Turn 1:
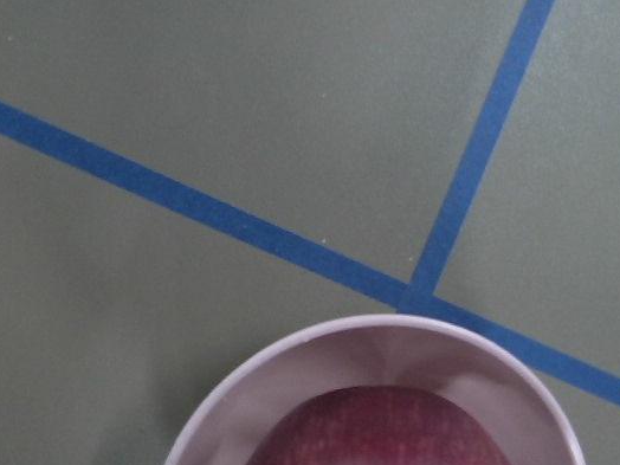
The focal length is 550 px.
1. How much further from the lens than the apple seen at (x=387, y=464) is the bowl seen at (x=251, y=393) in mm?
approx. 39 mm
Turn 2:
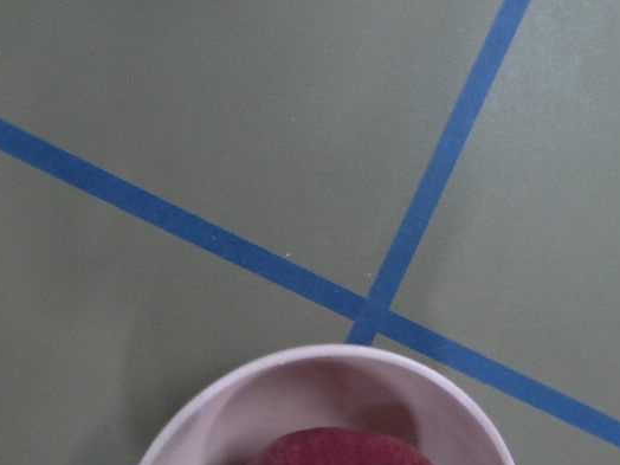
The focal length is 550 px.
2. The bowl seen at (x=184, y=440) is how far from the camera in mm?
approx. 186 mm
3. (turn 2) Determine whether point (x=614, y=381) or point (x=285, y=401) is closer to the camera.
point (x=285, y=401)
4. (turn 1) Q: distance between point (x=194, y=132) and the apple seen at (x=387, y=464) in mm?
approx. 126 mm
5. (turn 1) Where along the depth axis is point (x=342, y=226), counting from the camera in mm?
approx. 199 mm
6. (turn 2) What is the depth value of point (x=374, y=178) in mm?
approx. 215 mm
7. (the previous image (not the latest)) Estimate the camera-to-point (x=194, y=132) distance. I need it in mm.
approx. 194 mm
